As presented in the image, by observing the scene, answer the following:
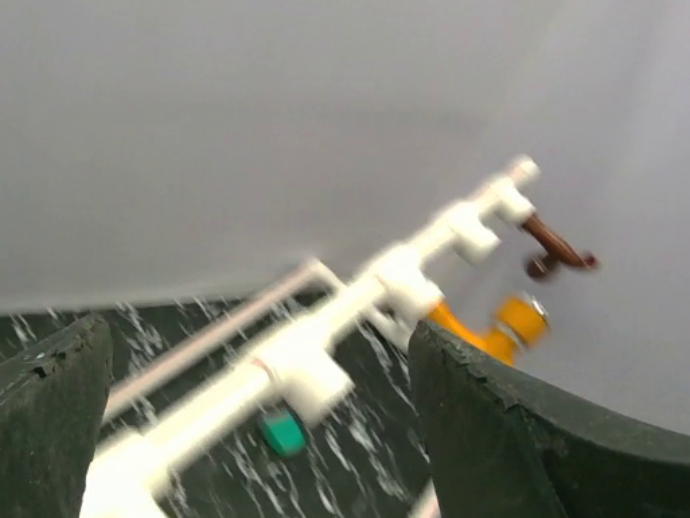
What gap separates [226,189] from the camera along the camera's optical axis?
2.672 feet

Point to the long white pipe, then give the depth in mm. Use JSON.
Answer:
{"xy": [300, 367], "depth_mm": 347}

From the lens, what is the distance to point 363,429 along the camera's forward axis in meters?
0.87

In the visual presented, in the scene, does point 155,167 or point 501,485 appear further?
point 155,167

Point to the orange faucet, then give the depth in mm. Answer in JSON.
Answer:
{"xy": [499, 324], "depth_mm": 471}

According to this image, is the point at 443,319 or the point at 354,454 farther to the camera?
the point at 354,454

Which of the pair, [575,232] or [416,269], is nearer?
[416,269]

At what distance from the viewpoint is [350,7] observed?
0.72 m

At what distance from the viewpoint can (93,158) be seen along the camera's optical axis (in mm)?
664

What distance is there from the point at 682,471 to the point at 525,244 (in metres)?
0.93

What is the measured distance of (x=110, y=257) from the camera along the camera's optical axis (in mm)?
785

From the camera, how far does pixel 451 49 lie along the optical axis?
0.86 m

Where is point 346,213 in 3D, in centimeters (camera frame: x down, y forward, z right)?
(-7.7, 99.7, -0.2)

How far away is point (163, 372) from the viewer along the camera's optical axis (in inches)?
29.76

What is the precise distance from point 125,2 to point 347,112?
0.36 meters

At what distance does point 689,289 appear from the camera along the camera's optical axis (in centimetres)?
79.0

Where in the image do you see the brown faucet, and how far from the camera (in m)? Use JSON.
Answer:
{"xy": [554, 246], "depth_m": 0.701}

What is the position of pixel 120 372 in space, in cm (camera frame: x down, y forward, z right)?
(15.2, 74.7, -30.2)

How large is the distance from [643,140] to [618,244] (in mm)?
141

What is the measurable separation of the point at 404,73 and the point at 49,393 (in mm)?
806
